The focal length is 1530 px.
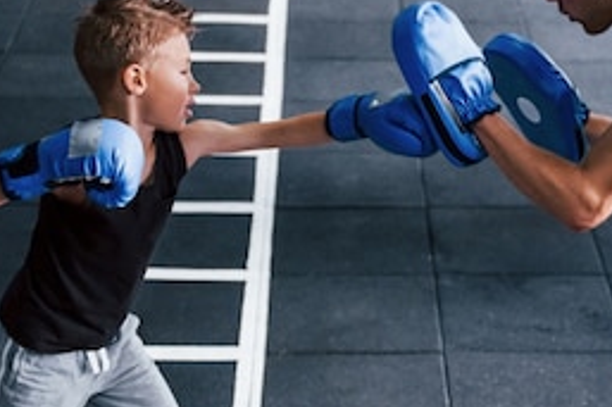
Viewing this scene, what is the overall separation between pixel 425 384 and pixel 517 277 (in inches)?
37.3

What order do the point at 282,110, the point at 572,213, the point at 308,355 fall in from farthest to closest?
the point at 282,110 > the point at 308,355 > the point at 572,213

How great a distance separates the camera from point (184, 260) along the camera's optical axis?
6.38 meters

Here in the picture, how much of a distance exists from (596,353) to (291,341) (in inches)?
45.2

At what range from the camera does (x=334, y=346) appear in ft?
18.9

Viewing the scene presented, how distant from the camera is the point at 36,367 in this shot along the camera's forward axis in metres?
3.79

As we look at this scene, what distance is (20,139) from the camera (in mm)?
7440

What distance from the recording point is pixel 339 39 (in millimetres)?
8820

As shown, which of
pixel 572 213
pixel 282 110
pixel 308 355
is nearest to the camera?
pixel 572 213

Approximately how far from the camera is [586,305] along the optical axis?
6037mm

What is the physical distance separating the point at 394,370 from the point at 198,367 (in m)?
0.71

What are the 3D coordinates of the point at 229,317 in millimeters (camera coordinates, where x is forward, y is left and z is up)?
(5956, 294, -443)

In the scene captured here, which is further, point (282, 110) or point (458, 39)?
point (282, 110)

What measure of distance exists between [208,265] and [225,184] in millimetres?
782

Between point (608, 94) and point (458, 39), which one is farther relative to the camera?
point (608, 94)

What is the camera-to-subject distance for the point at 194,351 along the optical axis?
225 inches

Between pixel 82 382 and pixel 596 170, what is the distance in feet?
4.53

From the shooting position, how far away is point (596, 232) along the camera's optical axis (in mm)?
6646

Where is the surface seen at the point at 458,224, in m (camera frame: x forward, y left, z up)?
(6.72, -0.67, -0.09)

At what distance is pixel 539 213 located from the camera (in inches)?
269

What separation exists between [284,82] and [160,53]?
180 inches

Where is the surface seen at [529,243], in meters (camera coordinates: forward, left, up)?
(6.53, -0.96, -0.17)
